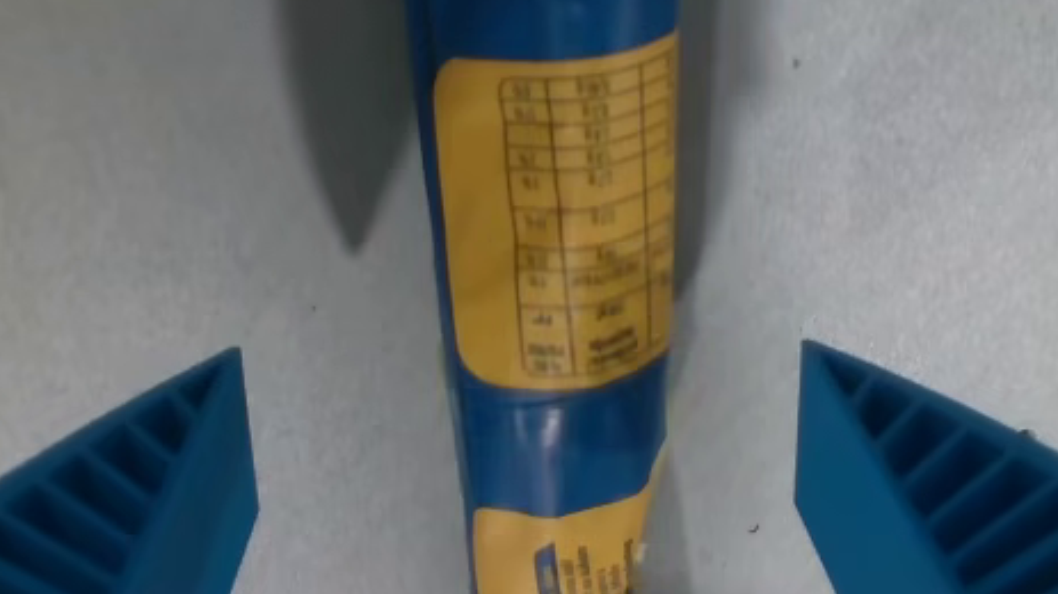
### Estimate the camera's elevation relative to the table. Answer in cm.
21.3 centimetres

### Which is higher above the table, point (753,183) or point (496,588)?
point (496,588)

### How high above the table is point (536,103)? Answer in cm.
3.3 centimetres

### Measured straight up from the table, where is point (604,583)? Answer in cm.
3.0 centimetres

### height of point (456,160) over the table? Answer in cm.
2.8 centimetres

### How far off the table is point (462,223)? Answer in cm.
2.9 centimetres

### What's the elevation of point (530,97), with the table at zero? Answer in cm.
3.3 centimetres

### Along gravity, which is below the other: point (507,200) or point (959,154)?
point (959,154)

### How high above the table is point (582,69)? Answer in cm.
3.4 centimetres

